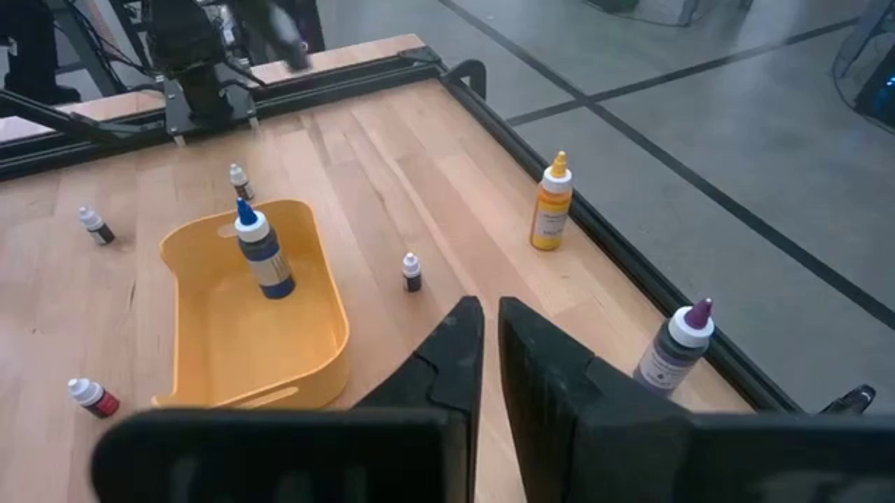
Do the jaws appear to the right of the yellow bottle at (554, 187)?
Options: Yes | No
No
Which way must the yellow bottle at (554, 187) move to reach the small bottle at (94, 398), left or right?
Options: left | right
left
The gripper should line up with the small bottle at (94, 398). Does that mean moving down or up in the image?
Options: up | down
down
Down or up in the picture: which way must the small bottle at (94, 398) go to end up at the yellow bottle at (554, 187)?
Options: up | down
up
